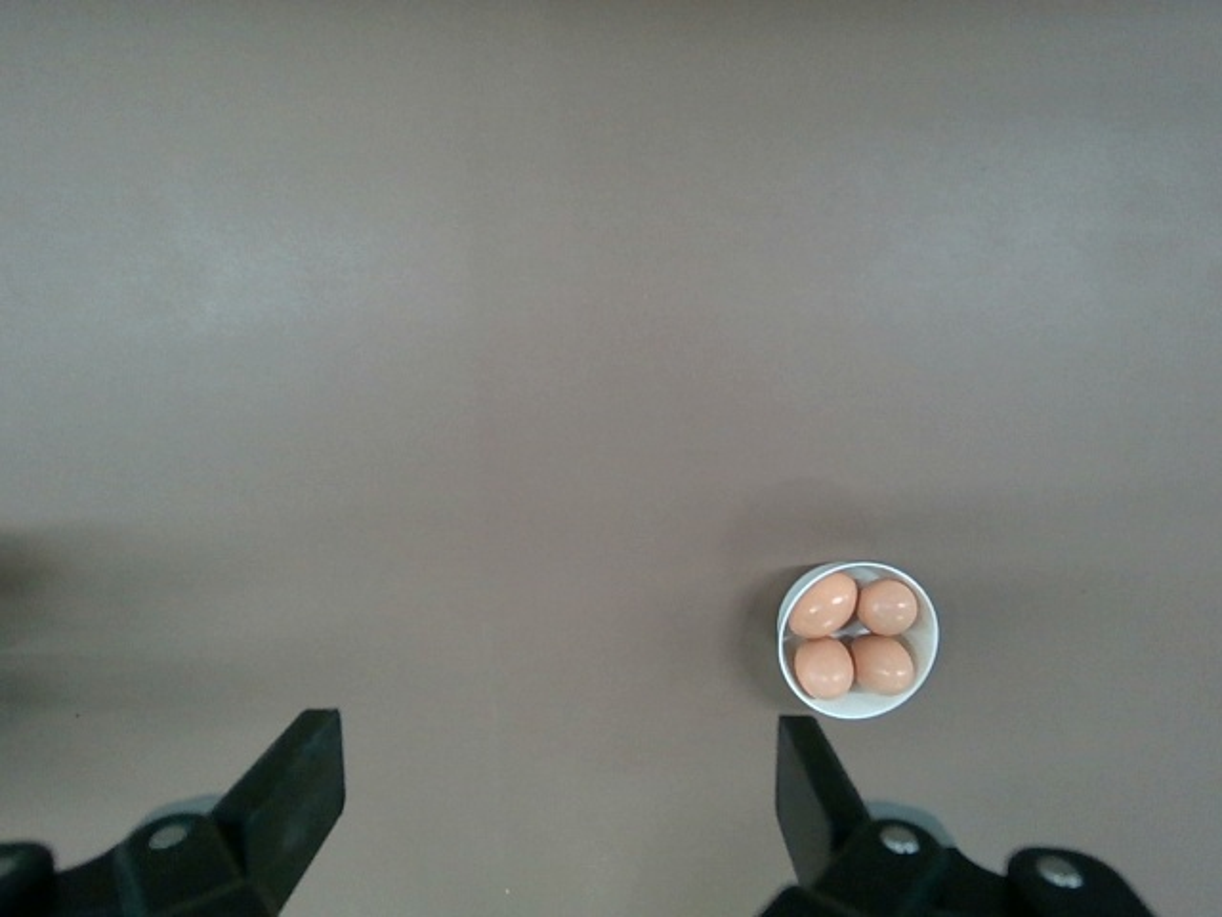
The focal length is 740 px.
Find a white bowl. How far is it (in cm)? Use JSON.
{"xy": [860, 705], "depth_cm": 54.3}
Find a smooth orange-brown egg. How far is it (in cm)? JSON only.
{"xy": [825, 606], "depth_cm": 53.6}
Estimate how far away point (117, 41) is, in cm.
50.1
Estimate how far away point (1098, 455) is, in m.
0.57
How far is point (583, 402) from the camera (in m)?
0.55
